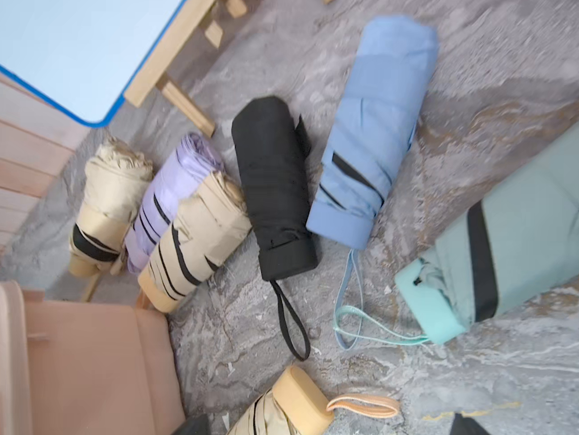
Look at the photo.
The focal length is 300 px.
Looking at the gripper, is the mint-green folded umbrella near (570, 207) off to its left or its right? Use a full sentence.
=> To reach the mint-green folded umbrella near (570, 207), the hand has to go right.
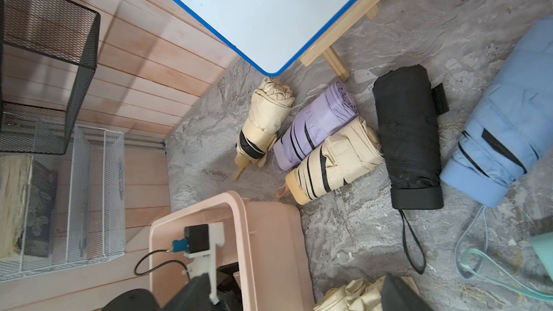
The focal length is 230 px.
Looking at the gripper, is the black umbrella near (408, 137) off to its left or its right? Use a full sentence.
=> To reach the black umbrella near (408, 137), the hand has to go right.
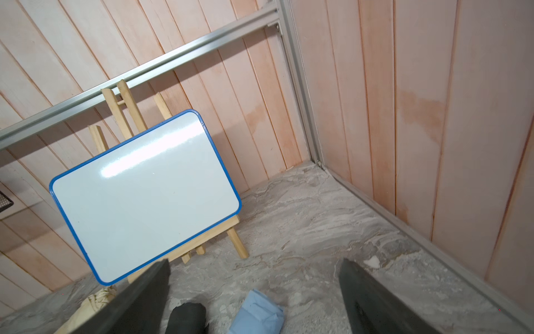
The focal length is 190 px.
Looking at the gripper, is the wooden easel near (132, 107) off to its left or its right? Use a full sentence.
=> To reach the wooden easel near (132, 107), the hand has to go left.
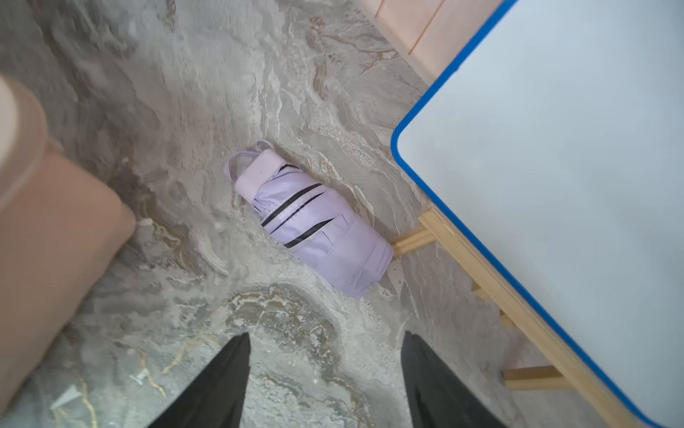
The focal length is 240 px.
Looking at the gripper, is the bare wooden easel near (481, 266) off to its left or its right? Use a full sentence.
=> To reach the bare wooden easel near (481, 266), the hand has to go right.
